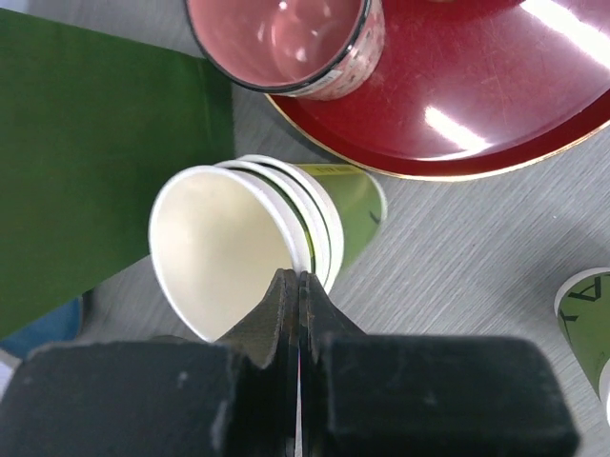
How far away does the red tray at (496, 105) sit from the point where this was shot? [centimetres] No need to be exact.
about 25 cm
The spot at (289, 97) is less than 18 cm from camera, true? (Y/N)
N
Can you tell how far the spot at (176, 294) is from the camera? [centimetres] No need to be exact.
about 19 cm
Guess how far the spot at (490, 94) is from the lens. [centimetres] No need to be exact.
about 25 cm
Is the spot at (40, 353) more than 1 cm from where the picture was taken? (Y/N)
Y
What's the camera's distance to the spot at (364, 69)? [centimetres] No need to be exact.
about 22 cm
